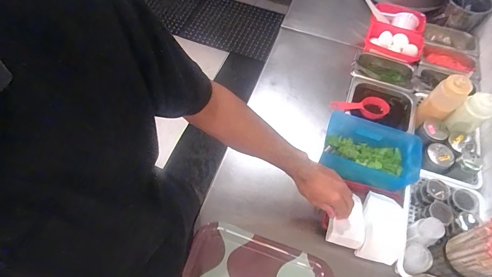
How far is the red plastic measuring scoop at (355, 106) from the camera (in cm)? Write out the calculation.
Opposite edges: (329, 106), (390, 106)
Real span ≈ 15.8 cm
Apparent span = 390 − 329 = 61 px
Focal length ≈ 310 px
Distance = focal length × real span ÷ apparent span = 310 × 15.8 ÷ 61 = 80.3 cm
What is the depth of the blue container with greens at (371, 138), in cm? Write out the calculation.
Opposite edges: (324, 140), (420, 169)
Real span ≈ 24.0 cm
Apparent span = √((420 − 324)² + (169 − 140)²) = 100 px
Distance = focal length × real span ÷ apparent span = 310 × 24.0 ÷ 100 = 74.4 cm
